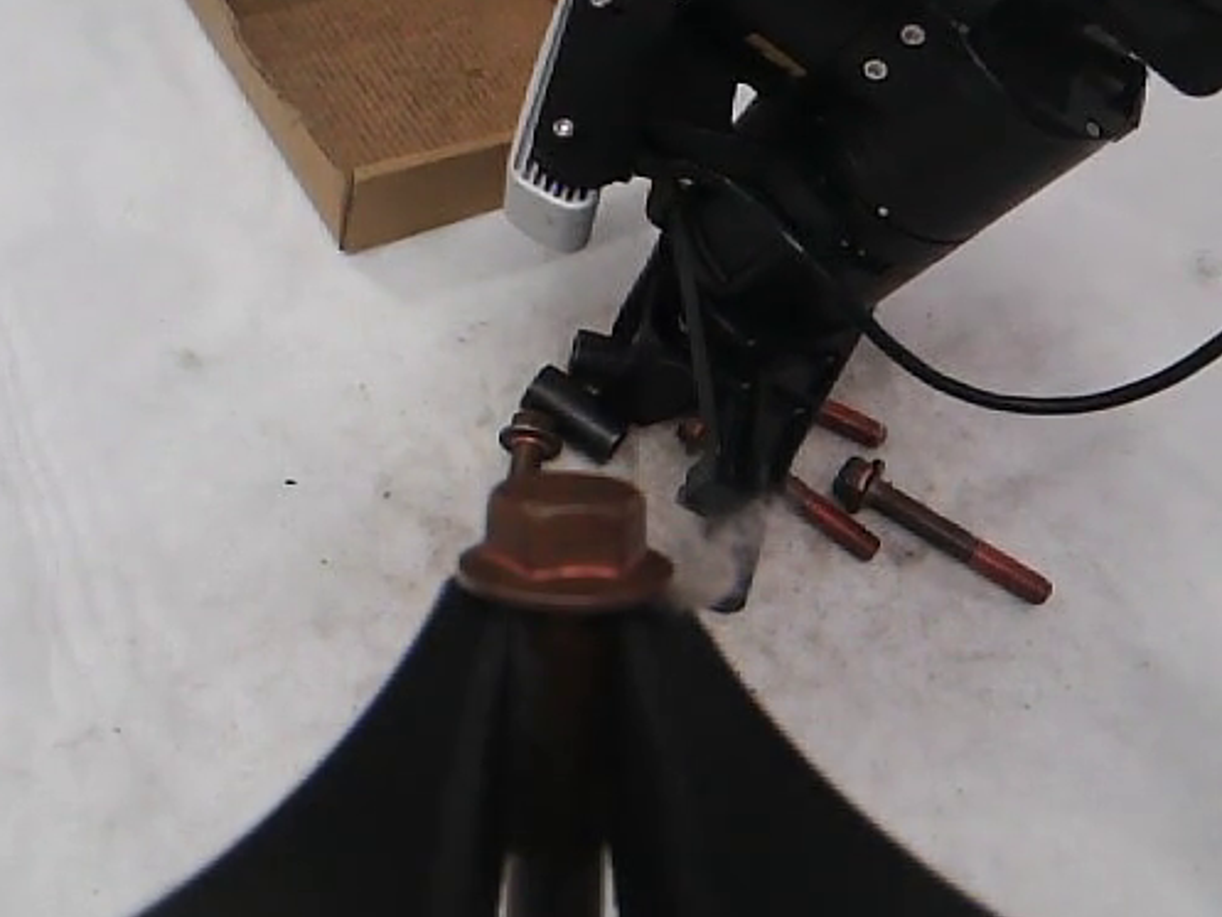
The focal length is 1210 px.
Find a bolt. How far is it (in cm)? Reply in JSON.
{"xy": [859, 485], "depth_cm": 39.3}
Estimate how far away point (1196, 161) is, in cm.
55.5
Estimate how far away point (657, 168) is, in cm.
30.5
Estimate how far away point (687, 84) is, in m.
0.298
